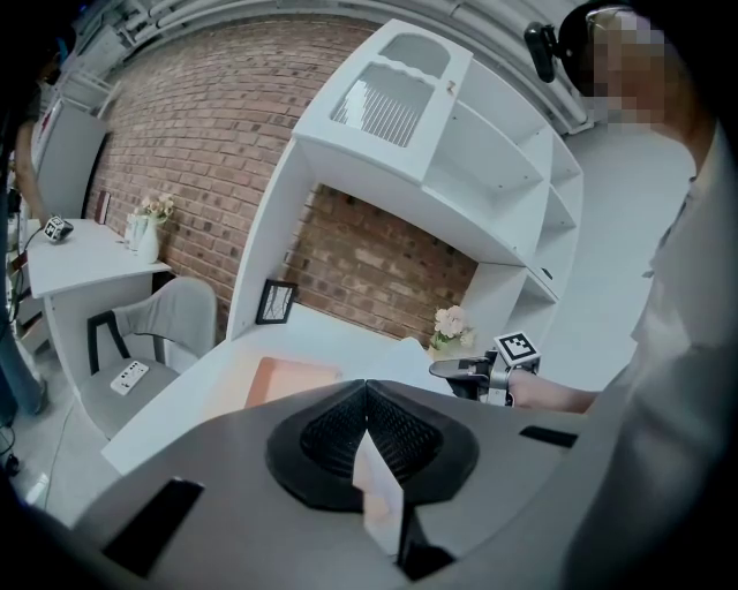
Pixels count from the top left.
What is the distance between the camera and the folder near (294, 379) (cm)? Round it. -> 36 centimeters
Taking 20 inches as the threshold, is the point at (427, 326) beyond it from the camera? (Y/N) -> Y
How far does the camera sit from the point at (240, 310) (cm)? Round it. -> 38 centimeters
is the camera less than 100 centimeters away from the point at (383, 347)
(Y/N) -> Y
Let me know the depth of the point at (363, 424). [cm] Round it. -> 10 centimeters
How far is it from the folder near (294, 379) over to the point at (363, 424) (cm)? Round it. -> 33 centimeters
